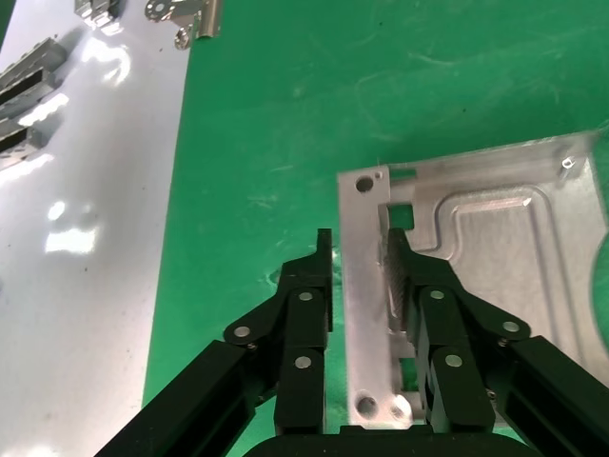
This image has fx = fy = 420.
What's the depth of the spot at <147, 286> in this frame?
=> Estimated at 40.3 cm.
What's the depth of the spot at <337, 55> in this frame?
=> Estimated at 26.0 cm.
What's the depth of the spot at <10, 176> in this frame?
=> Estimated at 54.3 cm.
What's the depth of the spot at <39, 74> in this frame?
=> Estimated at 54.9 cm.
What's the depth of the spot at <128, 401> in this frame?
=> Estimated at 37.8 cm.
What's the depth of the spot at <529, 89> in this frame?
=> Estimated at 20.7 cm.
